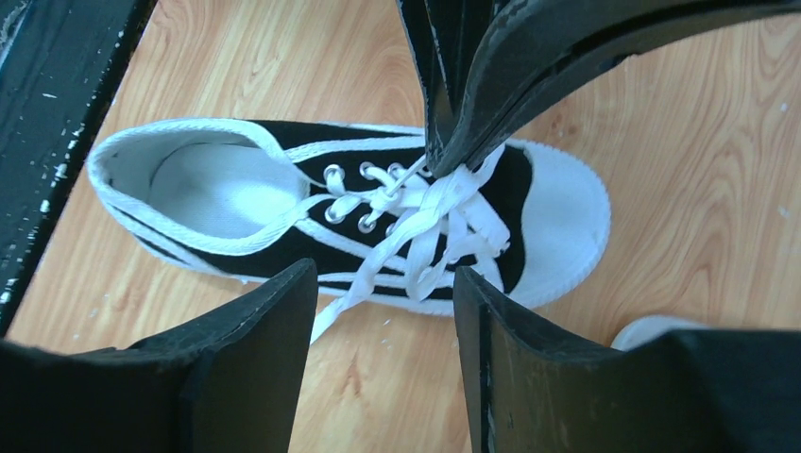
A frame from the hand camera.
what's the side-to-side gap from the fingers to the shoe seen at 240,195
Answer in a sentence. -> For the fingers to line up with the shoe seen at 240,195, the hand should shift 7.5 cm left.
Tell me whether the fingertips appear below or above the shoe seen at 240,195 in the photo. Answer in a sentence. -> The fingertips appear below the shoe seen at 240,195 in the photo.
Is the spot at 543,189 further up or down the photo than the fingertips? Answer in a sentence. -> The spot at 543,189 is further up in the photo.
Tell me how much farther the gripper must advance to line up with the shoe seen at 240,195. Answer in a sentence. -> The fingertips would draw level with the shoe seen at 240,195 after a forward move of 6.3 cm.
